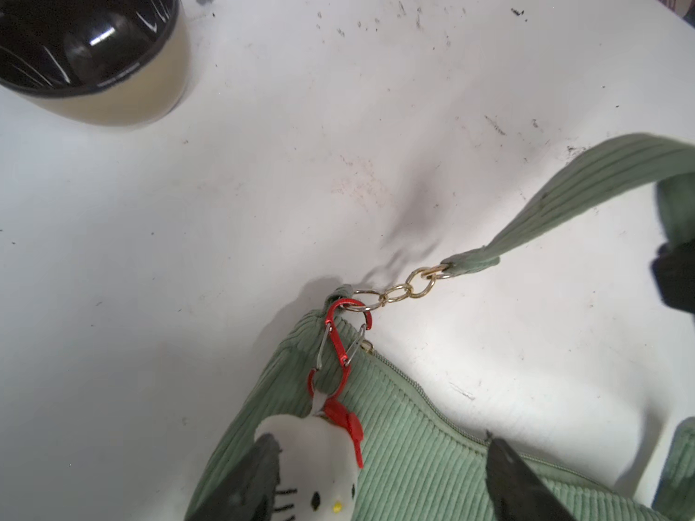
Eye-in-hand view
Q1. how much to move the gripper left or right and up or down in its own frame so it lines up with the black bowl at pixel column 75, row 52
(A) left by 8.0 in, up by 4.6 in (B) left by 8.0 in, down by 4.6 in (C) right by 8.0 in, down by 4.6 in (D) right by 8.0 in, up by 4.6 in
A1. (A)

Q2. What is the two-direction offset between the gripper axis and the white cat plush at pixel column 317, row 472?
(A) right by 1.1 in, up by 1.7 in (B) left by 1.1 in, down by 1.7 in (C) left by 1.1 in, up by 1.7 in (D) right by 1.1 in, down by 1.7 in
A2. (B)

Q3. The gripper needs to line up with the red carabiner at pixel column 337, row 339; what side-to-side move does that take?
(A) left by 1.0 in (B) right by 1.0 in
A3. (A)

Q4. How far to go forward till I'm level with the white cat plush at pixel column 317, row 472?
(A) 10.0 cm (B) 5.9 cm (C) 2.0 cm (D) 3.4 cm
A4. (C)

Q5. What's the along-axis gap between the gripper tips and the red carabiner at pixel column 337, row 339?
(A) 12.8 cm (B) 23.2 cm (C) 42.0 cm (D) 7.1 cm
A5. (D)

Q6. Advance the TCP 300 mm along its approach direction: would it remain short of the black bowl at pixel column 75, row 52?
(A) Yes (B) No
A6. (B)

